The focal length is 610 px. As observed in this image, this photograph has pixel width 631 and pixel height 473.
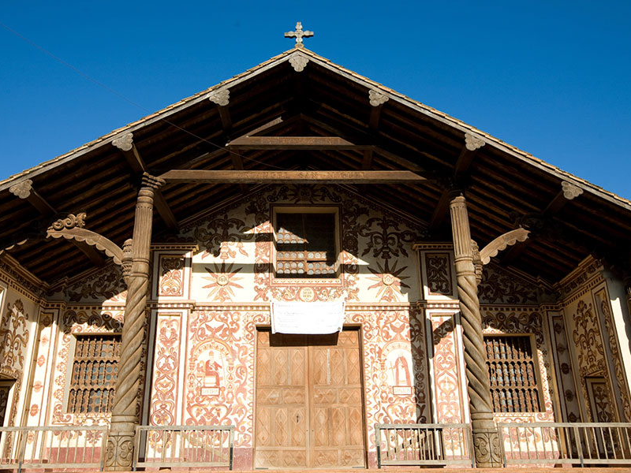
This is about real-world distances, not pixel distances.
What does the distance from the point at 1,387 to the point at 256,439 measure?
495 centimetres

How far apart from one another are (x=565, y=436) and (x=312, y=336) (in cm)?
524

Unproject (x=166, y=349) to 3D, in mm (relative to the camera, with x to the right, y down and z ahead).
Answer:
(-2945, 2241, 11902)

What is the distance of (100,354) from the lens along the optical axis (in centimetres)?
1224

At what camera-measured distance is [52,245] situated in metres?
11.4

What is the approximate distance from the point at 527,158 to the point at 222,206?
6391mm

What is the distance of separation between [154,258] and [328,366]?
4.21 metres

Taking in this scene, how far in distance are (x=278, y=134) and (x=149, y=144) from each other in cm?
297

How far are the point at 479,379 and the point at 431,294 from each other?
11.4 ft

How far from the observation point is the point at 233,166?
12.2 metres

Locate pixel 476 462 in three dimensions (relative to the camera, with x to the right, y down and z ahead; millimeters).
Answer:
(2315, 3263, 8823)

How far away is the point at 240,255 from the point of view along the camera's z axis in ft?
41.9

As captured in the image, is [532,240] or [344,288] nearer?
[532,240]

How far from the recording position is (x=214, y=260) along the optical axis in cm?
1269

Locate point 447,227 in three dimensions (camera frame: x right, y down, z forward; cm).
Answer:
(282, -19, 1304)

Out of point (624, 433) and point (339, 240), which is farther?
point (339, 240)

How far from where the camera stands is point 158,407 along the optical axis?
37.7 ft

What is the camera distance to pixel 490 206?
11134 millimetres

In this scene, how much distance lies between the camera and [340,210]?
43.4 feet

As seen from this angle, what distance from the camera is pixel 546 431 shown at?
11927 millimetres
